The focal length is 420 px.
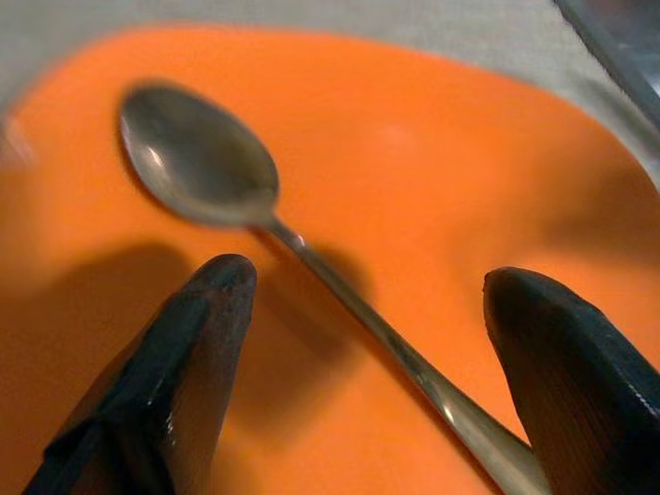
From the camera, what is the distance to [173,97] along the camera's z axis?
0.151 m

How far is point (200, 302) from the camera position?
73 mm

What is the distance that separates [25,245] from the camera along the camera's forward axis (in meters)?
0.114

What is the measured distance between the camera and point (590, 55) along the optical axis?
0.887 feet

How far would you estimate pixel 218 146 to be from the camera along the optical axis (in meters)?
0.146

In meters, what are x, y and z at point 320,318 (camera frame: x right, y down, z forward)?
(-0.004, 0.021, 0.125)

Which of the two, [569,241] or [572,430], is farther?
[569,241]

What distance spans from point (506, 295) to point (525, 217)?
0.286 feet

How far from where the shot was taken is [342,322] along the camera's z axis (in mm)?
126

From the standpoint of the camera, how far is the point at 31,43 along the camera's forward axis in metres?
0.177

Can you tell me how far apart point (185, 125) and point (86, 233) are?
0.166 ft

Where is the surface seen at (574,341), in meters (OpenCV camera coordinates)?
(0.040, 0.015, 0.069)

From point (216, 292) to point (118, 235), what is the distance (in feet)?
0.211

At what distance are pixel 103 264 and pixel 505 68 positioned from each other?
237 mm

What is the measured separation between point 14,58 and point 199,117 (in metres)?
0.090

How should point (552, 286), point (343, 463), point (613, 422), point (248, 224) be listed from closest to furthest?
point (613, 422) < point (552, 286) < point (343, 463) < point (248, 224)

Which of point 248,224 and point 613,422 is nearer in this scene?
point 613,422

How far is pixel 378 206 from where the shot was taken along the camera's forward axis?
15.5 cm

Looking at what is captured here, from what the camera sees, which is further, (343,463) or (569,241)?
(569,241)

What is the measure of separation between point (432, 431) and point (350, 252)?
6.0 centimetres

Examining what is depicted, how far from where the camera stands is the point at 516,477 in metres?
0.109

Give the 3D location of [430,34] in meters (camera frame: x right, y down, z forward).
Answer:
(0.057, -0.129, 0.245)

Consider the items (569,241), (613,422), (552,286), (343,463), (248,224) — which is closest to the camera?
(613,422)
